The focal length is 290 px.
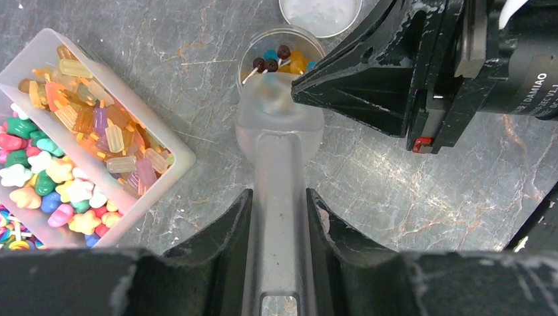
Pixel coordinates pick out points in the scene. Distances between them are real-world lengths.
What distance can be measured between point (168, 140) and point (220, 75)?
91 millimetres

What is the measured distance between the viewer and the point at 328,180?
30.6 centimetres

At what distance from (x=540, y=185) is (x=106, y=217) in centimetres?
45.1

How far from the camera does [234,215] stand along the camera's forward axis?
4.19 inches

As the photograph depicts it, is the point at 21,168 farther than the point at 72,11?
No

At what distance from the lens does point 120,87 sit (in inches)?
11.17

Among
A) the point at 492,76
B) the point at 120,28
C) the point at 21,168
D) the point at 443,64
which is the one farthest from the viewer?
the point at 120,28

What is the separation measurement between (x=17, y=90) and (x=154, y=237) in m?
0.192

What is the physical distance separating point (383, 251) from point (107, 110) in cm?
29.5

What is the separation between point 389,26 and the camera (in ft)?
0.416

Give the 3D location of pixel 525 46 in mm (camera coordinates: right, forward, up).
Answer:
(92, 106, 42)

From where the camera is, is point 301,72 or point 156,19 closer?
point 301,72

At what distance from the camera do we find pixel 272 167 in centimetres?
13.8

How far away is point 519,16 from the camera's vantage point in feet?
0.347

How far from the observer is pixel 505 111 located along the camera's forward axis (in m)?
0.126

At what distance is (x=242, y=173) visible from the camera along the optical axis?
31.0cm

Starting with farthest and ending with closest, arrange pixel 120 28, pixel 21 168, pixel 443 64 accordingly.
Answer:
pixel 120 28 → pixel 21 168 → pixel 443 64

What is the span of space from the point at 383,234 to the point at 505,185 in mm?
138

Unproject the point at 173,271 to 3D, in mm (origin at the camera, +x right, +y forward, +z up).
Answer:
(-16, 42, -17)

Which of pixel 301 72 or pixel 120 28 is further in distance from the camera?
pixel 120 28

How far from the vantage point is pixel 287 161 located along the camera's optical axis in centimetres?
14.1

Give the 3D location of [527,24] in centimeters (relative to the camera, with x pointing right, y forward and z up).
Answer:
(9.2, 10.5, 5.0)

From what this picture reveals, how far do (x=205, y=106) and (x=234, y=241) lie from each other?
0.818 feet
